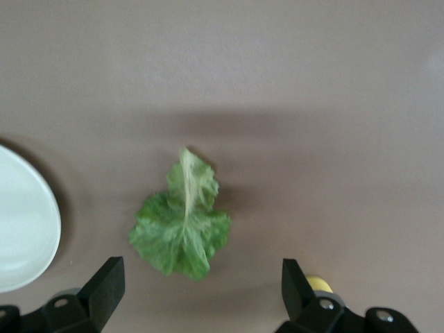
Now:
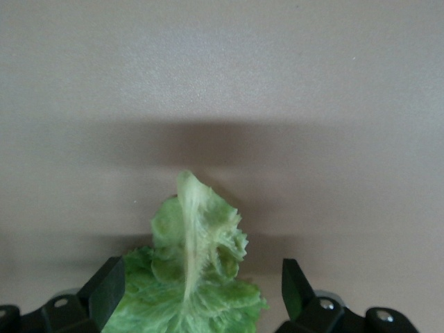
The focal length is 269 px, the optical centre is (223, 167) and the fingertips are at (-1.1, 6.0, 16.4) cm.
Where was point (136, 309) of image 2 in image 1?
[159, 224]
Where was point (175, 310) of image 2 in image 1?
[181, 223]
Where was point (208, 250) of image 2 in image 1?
[197, 190]
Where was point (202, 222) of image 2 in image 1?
[192, 174]
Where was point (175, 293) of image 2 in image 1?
[180, 214]
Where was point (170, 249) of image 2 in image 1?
[176, 190]
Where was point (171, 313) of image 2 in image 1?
[178, 224]
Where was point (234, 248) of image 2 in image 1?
[211, 189]
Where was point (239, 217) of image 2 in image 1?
[212, 171]
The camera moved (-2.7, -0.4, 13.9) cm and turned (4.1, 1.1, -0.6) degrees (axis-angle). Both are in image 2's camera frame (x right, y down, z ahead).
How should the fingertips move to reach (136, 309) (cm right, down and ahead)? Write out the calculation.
Match in image 1: (159, 224)
Lens distortion: small
With the camera's turn undone = (159, 224) rotated by (-4.1, -1.1, 0.6) degrees = (152, 244)
Disparity in y = 244 − 309 = -65 px
Pixels from centre = 244 − 167 = 77 px
Depth = (focal length × move down − pixels from centre × move ahead) ÷ disparity = (269 × (-0.4) − 77 × 13.9) ÷ (-65) = (-107.6 − 1070.3) ÷ (-65) = -1177.9 ÷ (-65) = 18.1 cm
Right of the camera = (x − centre x) × depth ÷ focal length = (136 − 223) × 18.1 ÷ 269 = -5.9 cm
Down from the camera = (y − centre y) × depth ÷ focal length = (309 − 167) × 18.1 ÷ 269 = 9.6 cm
Offset = (right, down, depth) − fingertips = (-5.9, 9.6, 18.1) − (-1.1, 6.0, 16.4) = (-4.8, 3.6, 1.7) cm
Would the fingertips close on that exact spot? no
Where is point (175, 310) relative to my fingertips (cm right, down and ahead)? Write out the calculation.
Match in image 1: (181, 223)
Lens distortion: small
With the camera's turn undone = (181, 223) rotated by (-4.1, -1.1, 0.6) degrees = (174, 243)
Disparity in y = 243 − 310 = -67 px
Pixels from centre = 243 − 167 = 76 px
Depth = (focal length × move down − pixels from centre × move ahead) ÷ disparity = (269 × (-0.4) − 76 × 13.9) ÷ (-67) = (-107.6 − 1056.4) ÷ (-67) = -1164 ÷ (-67) = 17.4 cm
Right of the camera = (x − centre x) × depth ÷ focal length = (175 − 223) × 17.4 ÷ 269 = -3.1 cm
Down from the camera = (y − centre y) × depth ÷ focal length = (310 − 167) × 17.4 ÷ 269 = 9.2 cm
Offset = (right, down, depth) − fingertips = (-3.1, 9.2, 17.4) − (-1.1, 6.0, 16.4) = (-2.0, 3.2, 1.0) cm
Would the fingertips close on that exact spot? no
